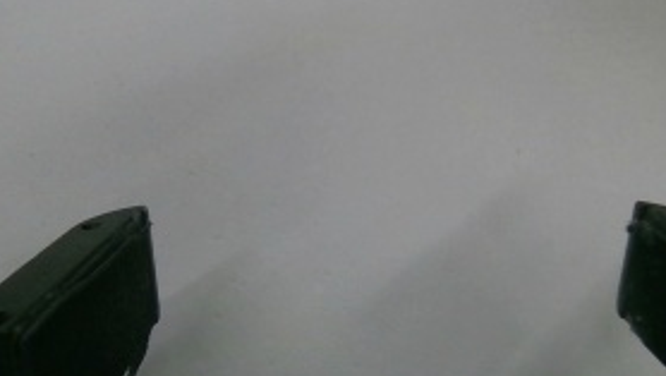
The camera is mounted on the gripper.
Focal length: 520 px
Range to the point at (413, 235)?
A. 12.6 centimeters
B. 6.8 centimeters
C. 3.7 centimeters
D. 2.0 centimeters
A
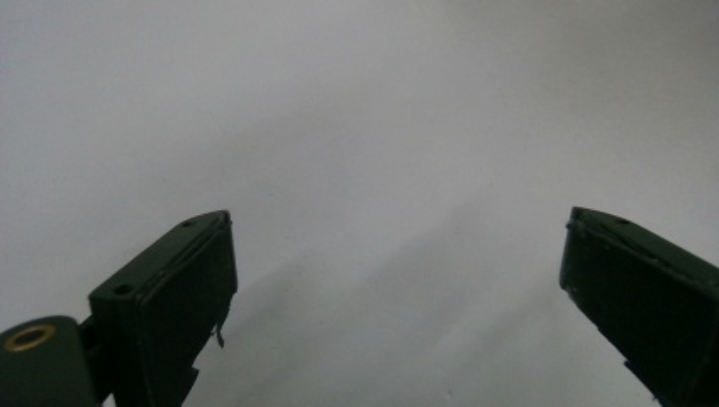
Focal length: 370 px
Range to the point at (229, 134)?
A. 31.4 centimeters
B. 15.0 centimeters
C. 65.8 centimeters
B
